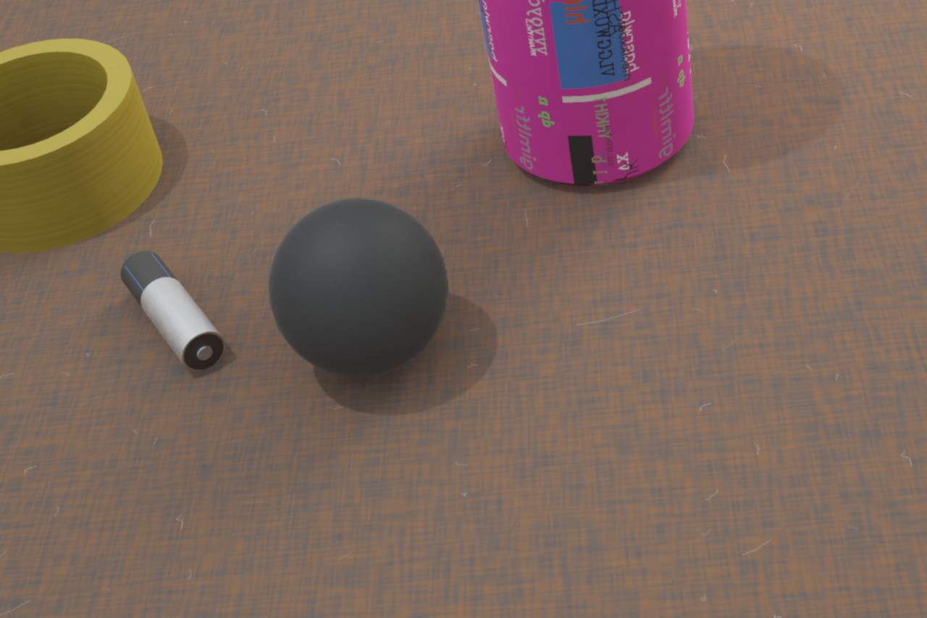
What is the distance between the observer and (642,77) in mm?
598

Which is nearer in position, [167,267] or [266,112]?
[167,267]

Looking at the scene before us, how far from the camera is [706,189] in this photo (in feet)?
2.04

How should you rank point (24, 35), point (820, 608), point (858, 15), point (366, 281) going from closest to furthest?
1. point (820, 608)
2. point (366, 281)
3. point (858, 15)
4. point (24, 35)

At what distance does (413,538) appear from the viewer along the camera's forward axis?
0.51 metres

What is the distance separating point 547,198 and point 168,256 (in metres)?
0.16

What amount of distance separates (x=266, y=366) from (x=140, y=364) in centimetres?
5.3

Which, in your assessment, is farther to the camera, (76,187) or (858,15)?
(858,15)

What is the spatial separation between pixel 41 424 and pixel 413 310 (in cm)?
15.9

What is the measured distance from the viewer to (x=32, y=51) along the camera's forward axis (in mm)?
698

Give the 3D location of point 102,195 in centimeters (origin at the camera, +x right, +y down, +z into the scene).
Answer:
(-15.8, -5.0, 65.9)

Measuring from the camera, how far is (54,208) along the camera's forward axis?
650mm

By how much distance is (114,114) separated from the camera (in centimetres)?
65.0

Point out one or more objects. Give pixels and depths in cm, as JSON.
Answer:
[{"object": "ball", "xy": [358, 287], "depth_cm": 52.6}]

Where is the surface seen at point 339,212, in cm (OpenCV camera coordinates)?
(-4.5, -3.5, 54.1)

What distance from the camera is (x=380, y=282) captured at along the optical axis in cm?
52.8

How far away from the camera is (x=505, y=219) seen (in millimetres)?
629

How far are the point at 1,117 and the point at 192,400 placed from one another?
0.697 ft
